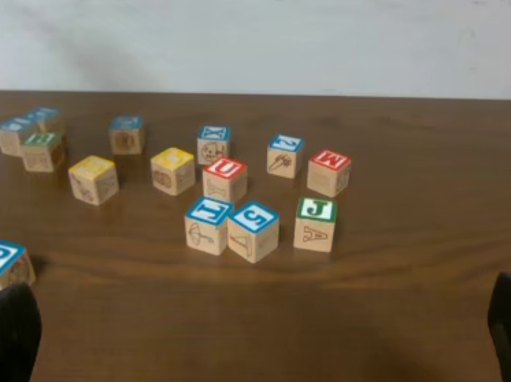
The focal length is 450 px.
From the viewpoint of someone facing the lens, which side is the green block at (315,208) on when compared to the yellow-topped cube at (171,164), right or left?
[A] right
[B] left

B

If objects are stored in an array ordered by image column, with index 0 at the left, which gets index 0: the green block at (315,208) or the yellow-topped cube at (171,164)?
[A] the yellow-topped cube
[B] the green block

A

